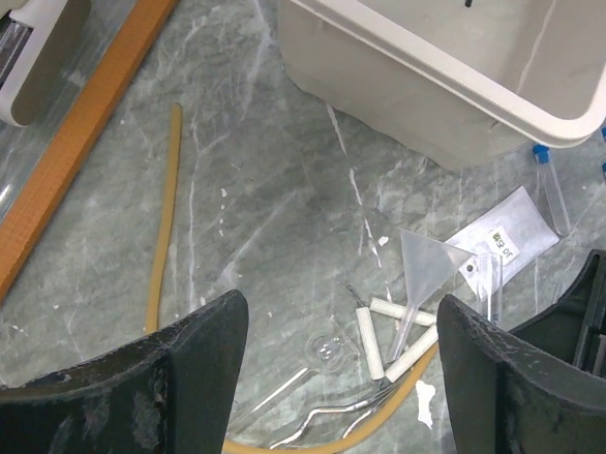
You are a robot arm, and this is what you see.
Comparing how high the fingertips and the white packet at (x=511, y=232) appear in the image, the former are lower.
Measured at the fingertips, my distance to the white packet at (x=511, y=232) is 276 millimetres.
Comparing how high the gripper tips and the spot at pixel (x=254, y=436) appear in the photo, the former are higher.
